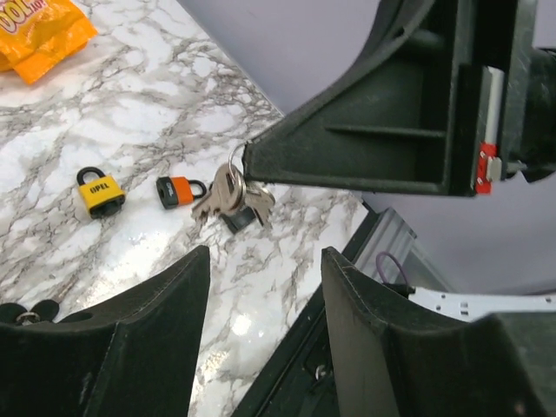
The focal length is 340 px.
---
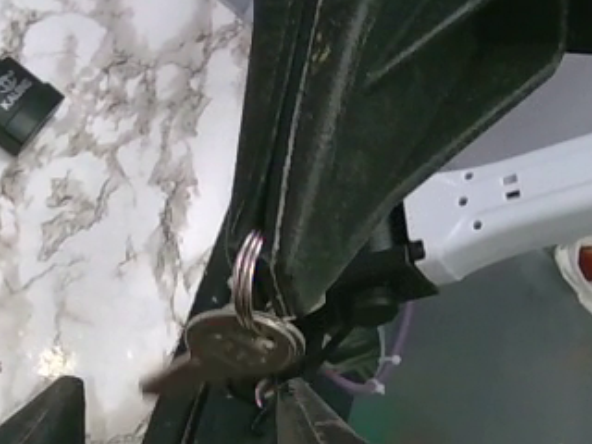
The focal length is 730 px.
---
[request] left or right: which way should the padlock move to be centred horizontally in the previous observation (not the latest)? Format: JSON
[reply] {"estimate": "right"}
